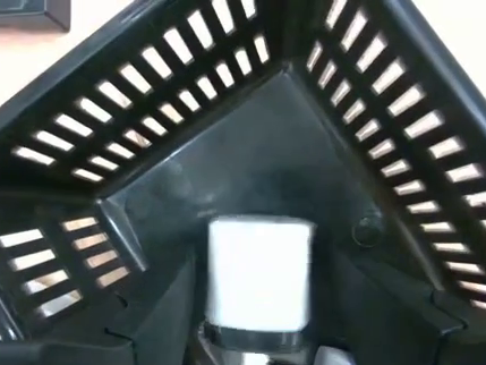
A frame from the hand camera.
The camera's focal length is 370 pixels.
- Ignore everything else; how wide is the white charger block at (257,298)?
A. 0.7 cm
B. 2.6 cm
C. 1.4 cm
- B
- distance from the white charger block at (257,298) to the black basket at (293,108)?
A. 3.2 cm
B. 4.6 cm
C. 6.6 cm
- C
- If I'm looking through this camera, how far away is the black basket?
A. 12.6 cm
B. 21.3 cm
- A
